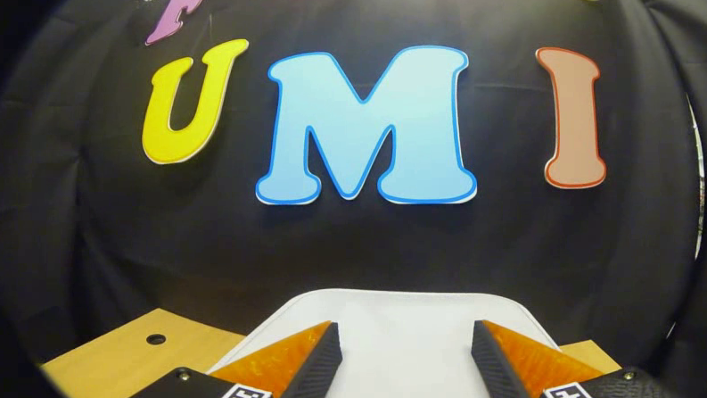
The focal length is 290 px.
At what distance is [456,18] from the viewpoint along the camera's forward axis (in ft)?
1.315

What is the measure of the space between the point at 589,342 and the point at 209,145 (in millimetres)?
947

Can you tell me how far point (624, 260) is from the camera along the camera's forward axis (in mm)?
359

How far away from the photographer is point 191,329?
1.902ft

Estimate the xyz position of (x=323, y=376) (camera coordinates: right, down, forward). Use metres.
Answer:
(-0.019, 0.095, 0.112)

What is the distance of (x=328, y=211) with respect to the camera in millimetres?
449

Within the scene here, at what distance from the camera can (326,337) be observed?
0.132 meters

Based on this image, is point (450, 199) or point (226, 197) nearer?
point (450, 199)

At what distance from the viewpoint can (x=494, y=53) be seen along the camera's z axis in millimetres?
385

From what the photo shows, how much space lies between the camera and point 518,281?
16.33 inches

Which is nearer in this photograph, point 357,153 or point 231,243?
point 357,153

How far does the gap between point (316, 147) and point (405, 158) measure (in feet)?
0.457

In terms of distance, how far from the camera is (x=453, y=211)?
1.348ft

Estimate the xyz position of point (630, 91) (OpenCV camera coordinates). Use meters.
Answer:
(0.537, -0.262, 0.320)

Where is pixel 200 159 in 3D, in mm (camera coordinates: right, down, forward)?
(-313, -90, 509)

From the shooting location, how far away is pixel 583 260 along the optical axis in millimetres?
387

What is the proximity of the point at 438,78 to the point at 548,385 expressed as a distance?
447 millimetres

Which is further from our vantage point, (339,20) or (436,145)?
(339,20)

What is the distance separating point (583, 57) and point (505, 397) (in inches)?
24.04

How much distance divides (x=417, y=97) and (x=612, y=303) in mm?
616

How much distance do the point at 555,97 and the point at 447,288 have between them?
0.422 metres
